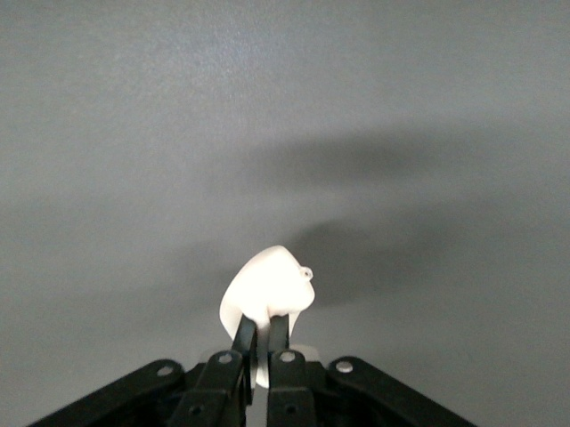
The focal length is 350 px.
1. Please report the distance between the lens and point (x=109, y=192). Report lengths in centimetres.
About 22.9 cm.
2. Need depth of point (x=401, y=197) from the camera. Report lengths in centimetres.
About 23.0 cm.
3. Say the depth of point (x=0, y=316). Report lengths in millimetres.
About 257 mm.
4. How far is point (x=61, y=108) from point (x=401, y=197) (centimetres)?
About 22.4 cm.
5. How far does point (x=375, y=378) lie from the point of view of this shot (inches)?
About 4.1 in.
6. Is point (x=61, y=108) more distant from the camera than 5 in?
Yep.
